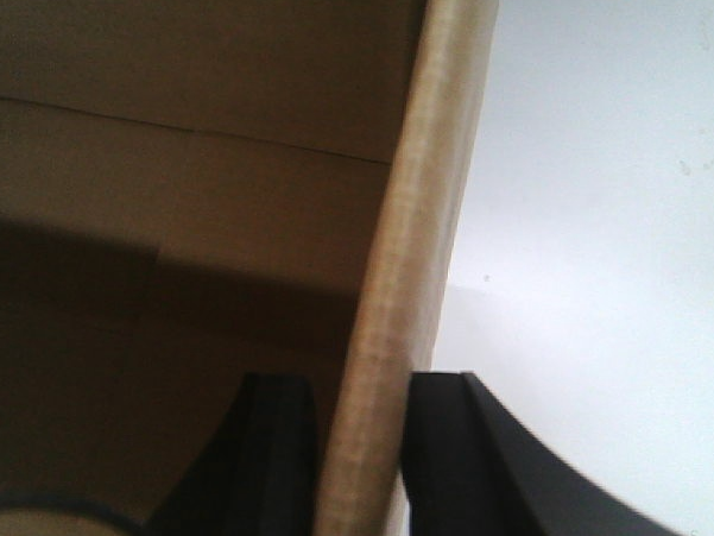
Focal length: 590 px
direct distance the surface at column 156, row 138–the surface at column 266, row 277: 12cm
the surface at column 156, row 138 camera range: 38cm
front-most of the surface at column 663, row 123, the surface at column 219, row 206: The surface at column 219, row 206
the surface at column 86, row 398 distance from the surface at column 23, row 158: 17cm
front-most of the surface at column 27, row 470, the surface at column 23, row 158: The surface at column 27, row 470
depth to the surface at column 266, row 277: 35cm
